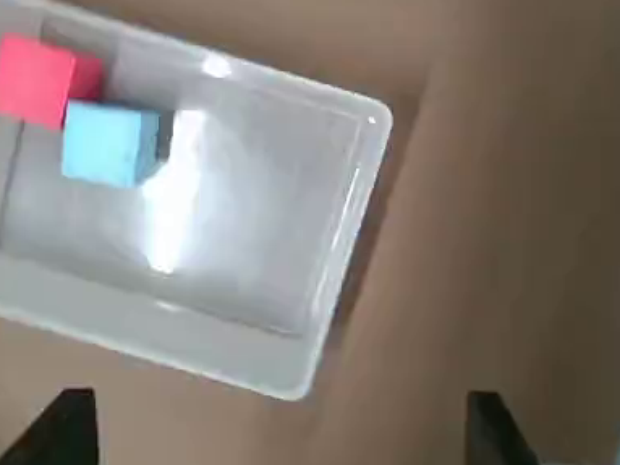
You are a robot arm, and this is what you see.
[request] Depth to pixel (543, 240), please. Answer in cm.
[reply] 56.7 cm
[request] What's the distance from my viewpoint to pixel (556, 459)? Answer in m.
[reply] 0.608 m
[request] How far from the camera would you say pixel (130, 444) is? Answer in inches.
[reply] 24.4 in
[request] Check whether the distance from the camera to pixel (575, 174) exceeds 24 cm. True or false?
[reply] true
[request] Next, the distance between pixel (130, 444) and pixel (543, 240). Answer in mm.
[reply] 436 mm
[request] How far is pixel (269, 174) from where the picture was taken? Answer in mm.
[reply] 563 mm
